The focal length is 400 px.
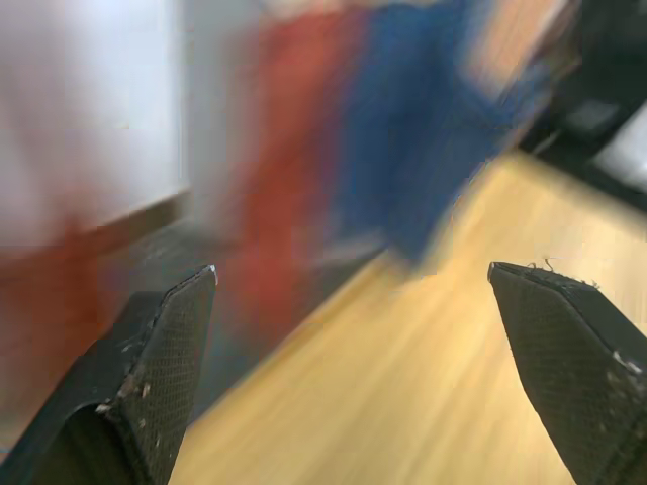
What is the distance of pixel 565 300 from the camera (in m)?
0.073

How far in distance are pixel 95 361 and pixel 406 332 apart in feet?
0.923

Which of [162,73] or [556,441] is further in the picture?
[162,73]

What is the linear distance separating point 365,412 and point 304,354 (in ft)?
0.189

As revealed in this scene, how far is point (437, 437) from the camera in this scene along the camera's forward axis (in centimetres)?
26.2

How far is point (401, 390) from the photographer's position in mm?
282

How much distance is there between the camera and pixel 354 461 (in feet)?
0.793

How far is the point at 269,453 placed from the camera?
235 mm

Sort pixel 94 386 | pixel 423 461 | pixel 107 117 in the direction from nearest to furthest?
pixel 94 386 → pixel 423 461 → pixel 107 117

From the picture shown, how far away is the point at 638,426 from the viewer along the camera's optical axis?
2.21 inches

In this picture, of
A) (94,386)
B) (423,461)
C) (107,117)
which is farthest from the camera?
(107,117)

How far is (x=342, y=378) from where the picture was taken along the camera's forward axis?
0.916 ft

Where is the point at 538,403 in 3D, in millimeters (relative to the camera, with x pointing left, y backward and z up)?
(-46, -83, -35)

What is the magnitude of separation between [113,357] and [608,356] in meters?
0.078

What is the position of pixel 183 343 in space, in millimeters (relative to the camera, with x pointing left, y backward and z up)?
(28, -79, -21)

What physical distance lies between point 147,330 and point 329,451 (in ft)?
0.703

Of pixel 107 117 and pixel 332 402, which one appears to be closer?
pixel 332 402

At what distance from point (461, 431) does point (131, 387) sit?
0.267 meters

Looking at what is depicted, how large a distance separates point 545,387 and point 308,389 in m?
0.210

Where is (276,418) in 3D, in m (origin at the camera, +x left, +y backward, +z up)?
(0.029, -0.251, -0.115)

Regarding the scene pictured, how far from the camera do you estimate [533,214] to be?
18.02 inches

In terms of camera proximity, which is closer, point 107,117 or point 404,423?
point 404,423

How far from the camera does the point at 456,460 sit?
25.4 cm
